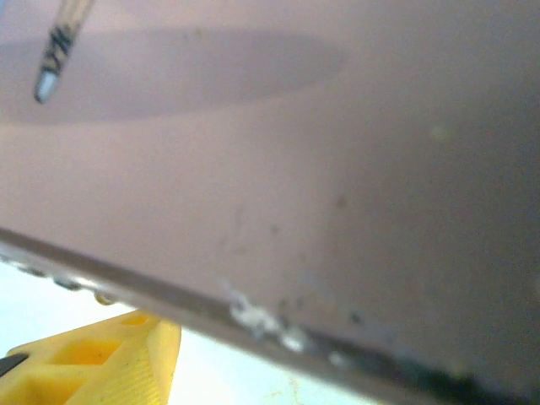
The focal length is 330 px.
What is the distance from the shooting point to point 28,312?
164 mm

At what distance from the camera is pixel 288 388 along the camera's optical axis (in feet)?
0.340

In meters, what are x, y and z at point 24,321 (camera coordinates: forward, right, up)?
(0.164, -0.122, -0.059)

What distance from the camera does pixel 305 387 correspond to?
0.102 m

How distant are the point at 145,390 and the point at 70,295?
11.6 cm

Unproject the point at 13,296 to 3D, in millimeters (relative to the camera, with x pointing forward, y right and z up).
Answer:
(172, -133, -49)

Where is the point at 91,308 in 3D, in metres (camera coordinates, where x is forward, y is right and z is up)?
(0.147, -0.079, -0.047)

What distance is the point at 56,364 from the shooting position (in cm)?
6.4

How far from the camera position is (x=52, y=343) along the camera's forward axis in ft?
0.222

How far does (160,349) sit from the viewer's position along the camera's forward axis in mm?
70

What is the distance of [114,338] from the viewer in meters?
0.070

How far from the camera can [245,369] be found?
0.111 m

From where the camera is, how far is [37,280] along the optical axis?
0.167 m
